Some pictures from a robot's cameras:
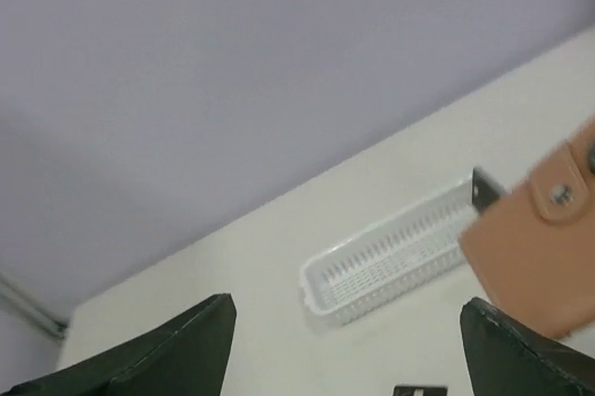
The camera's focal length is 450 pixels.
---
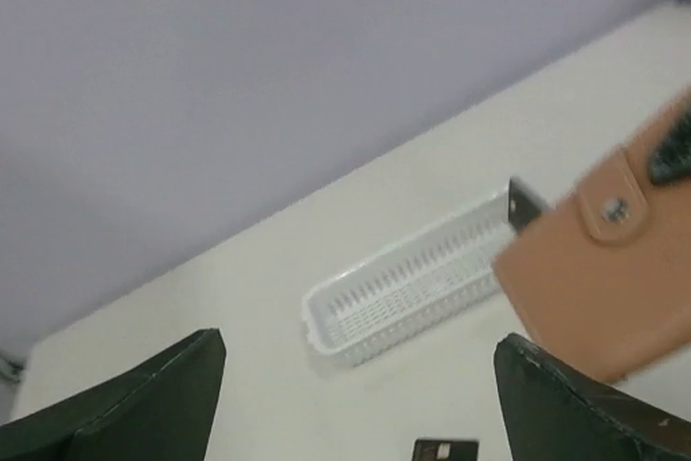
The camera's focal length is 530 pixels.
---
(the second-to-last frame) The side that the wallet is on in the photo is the right.
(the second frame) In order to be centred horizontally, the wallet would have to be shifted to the left.
